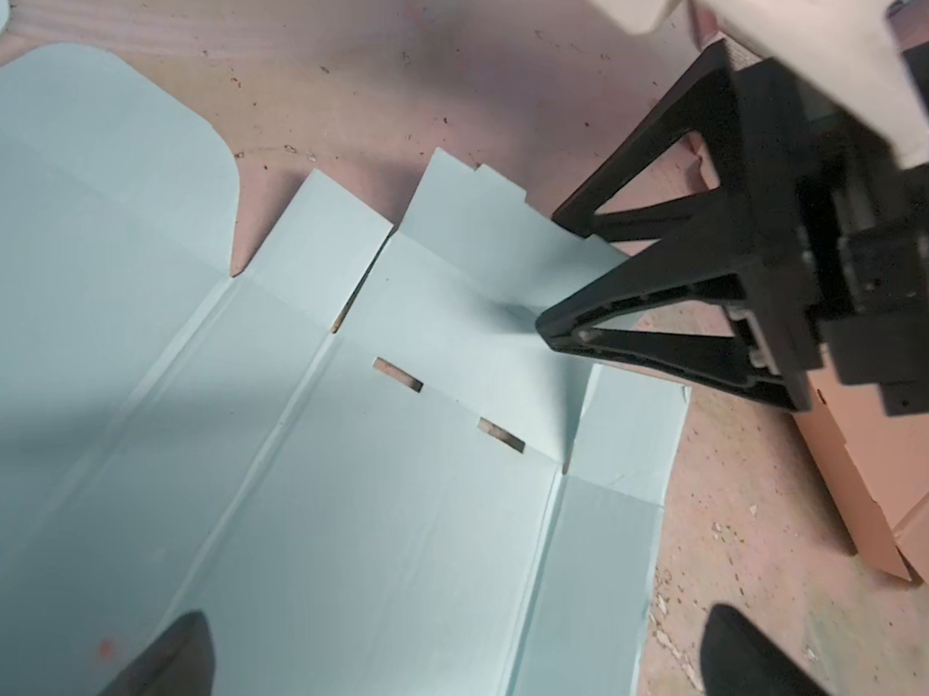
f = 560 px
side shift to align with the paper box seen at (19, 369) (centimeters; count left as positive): 12.4
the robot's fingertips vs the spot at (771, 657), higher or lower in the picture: higher
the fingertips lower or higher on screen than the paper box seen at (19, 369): lower
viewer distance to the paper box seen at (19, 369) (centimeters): 16.3
